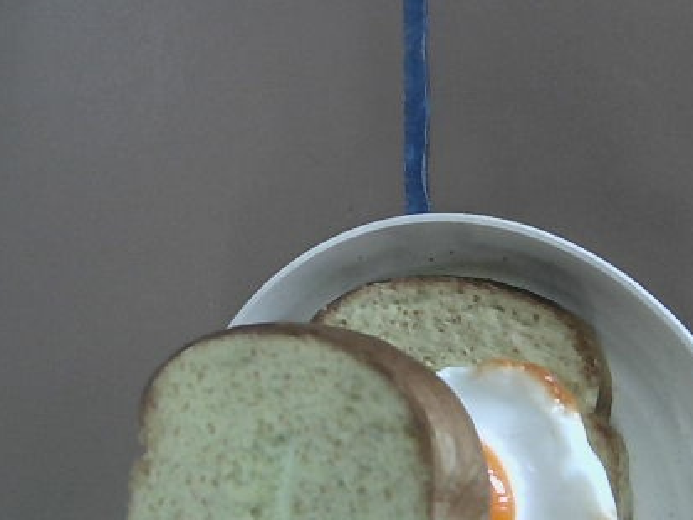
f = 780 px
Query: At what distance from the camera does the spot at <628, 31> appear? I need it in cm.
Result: 25.3
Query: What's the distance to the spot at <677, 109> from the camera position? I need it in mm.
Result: 242
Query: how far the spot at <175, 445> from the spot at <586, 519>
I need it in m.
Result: 0.111
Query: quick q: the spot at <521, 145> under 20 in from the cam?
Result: Yes
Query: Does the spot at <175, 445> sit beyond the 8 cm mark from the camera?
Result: Yes
